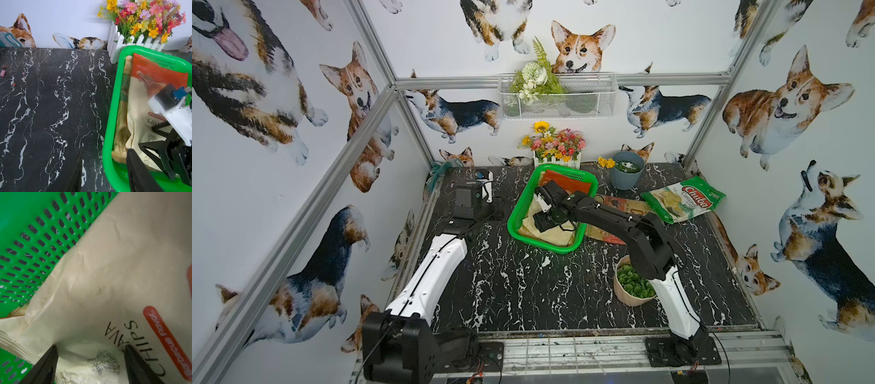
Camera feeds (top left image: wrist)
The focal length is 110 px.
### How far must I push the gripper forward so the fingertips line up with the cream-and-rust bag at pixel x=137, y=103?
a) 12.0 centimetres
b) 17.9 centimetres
b)

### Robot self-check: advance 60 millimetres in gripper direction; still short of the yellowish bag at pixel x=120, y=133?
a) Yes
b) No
a)

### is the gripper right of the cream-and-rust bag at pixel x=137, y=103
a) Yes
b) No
b)

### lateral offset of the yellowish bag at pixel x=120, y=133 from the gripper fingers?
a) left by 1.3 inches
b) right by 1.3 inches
b)

